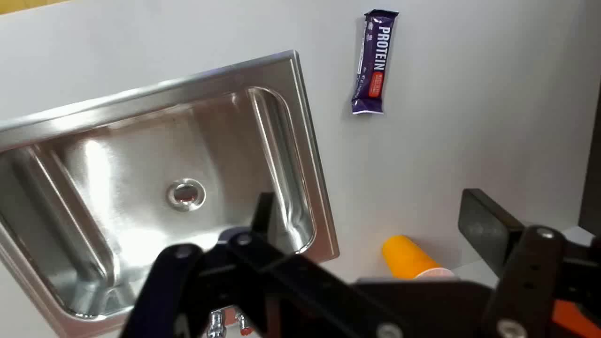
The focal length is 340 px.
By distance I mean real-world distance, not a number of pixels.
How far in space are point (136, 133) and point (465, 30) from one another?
523 mm

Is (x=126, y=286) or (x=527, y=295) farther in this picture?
(x=126, y=286)

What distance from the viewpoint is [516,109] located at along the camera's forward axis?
59.0cm

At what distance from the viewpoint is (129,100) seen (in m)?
0.451

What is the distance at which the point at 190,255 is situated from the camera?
0.351ft

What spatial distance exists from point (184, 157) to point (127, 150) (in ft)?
0.287

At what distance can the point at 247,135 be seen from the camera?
0.581 metres

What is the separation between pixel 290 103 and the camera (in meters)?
0.495

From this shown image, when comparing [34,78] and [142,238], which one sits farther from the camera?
[142,238]

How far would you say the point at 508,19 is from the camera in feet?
1.702

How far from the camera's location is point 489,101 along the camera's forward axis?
572 millimetres

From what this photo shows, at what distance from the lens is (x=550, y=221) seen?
0.729 metres

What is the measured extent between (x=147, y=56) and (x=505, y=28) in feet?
1.699

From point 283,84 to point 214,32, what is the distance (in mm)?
110

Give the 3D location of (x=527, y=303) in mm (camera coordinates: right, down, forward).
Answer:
(50, 30, 77)

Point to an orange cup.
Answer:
(407, 258)

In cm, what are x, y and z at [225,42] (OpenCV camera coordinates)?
(-9.9, -16.6, 44.6)

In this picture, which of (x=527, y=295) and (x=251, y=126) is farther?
(x=251, y=126)
